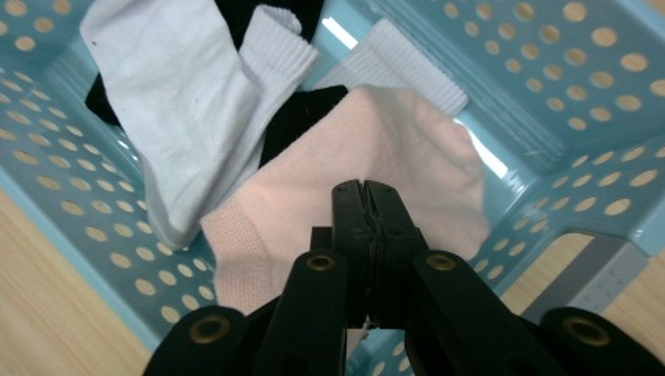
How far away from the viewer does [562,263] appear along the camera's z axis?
0.645ft

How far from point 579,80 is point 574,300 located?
103 millimetres

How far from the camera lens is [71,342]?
207mm

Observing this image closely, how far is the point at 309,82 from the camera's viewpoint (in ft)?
0.674

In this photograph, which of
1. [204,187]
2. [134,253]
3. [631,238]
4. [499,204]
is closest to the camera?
[631,238]

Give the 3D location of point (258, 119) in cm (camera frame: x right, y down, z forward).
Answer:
(-3.8, -3.5, 17.5)

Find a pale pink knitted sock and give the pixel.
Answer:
(325, 162)

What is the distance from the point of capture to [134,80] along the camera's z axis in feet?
0.648

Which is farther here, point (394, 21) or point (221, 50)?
point (394, 21)

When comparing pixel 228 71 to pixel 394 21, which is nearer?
pixel 228 71

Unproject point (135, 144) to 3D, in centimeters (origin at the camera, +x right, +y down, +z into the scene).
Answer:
(-10.9, -2.4, 18.9)

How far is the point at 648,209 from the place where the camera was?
11.7cm

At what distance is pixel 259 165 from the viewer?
0.185 metres

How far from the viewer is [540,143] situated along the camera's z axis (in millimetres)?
199

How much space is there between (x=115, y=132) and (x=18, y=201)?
95mm

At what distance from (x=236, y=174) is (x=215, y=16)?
9.3cm

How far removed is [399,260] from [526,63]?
0.152 m

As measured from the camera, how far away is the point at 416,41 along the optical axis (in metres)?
0.205
